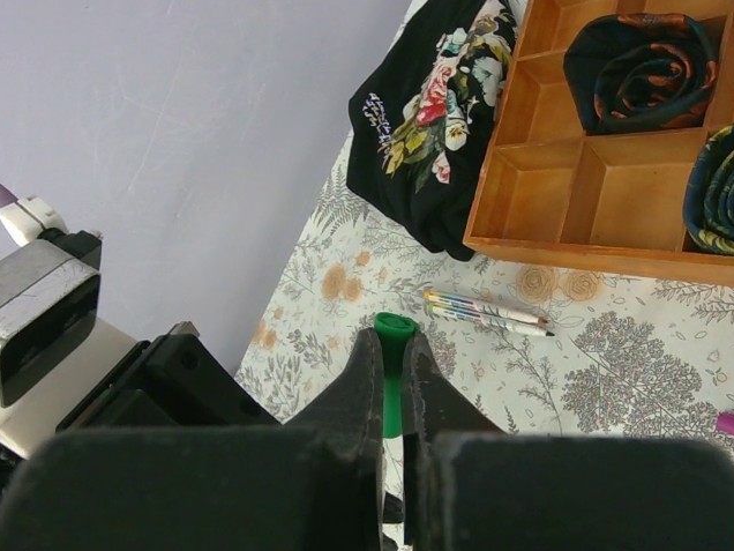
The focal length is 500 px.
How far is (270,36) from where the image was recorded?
648 mm

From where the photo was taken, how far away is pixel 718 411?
0.296 m

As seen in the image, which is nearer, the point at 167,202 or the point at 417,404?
the point at 417,404

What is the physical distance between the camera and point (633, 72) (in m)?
0.350

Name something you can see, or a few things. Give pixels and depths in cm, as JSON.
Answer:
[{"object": "green cap", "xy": [395, 328], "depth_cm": 14.0}]

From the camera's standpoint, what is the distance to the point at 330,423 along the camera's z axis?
0.080 metres

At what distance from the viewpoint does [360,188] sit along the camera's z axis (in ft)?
1.971

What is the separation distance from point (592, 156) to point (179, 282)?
0.548m

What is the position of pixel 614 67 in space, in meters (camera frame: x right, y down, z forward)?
(0.181, -0.152, 0.355)

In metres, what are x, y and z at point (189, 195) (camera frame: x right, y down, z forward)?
(-0.229, -0.103, 0.666)

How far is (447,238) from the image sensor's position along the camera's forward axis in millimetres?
468

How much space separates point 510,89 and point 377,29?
35.7cm

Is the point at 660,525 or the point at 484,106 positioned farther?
the point at 484,106

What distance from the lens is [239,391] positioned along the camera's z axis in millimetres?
218

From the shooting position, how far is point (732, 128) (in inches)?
11.13

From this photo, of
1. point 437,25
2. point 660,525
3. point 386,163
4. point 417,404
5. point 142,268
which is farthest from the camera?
point 142,268

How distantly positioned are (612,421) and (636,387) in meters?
0.029

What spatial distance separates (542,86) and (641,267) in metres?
0.219
